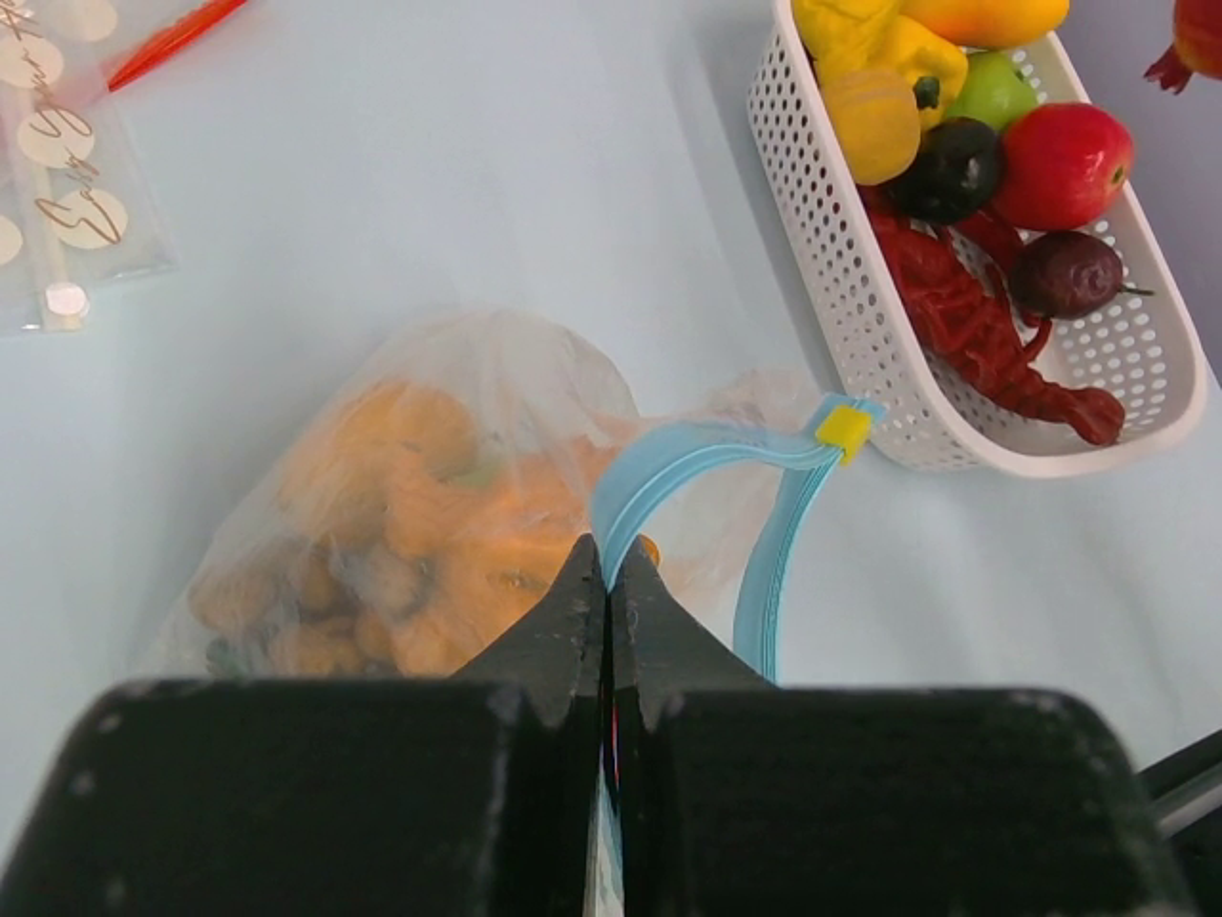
### Estimate the red fruit at (x=1066, y=151)'s real width, not how big it looks in the image.
a: 14.9 cm b: 3.6 cm c: 7.3 cm d: 30.6 cm
c

### How much distance separates the camera from the red fruit at (x=1066, y=151)?
a: 25.3 cm b: 44.7 cm
b

### How far does the camera sit from the white perforated plastic tray?
a: 33.4 cm b: 48.6 cm
b

